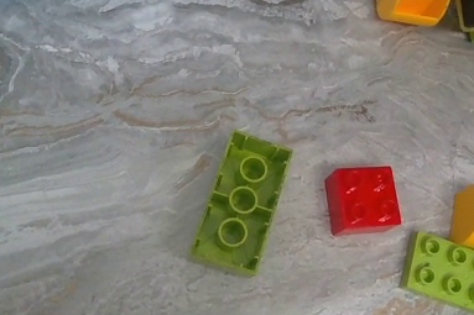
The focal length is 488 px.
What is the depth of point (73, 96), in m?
0.242
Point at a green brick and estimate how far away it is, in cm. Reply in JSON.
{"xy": [241, 202], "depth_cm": 23.2}
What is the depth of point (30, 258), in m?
0.215
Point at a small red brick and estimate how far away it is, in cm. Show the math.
Position in the image: (363, 199)
Edge pixels: (327, 203), (397, 195)
Size in pixels = sqrt((397 - 327)**2 + (203 - 195)**2) = 70 px
Real size ~ 3.6 cm
Distance from the camera = focal length * real size / size in pixels = 488 * 3.6 / 70 = 25.1 cm
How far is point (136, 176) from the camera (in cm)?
23.8
